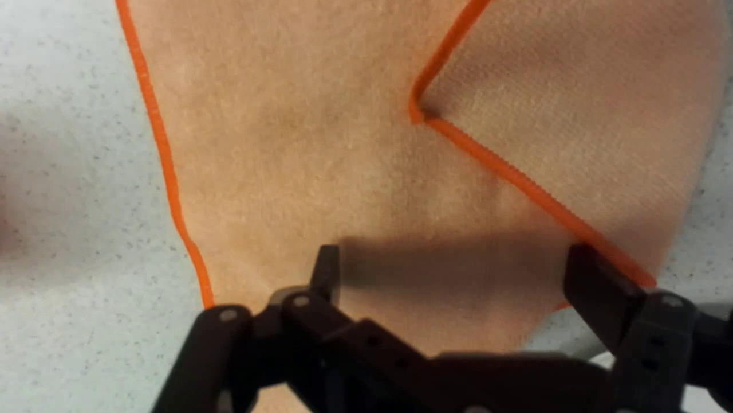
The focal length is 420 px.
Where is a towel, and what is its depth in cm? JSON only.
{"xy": [566, 88], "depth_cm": 14.1}
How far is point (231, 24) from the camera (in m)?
0.143
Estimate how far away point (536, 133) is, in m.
0.146
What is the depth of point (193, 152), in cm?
16.4
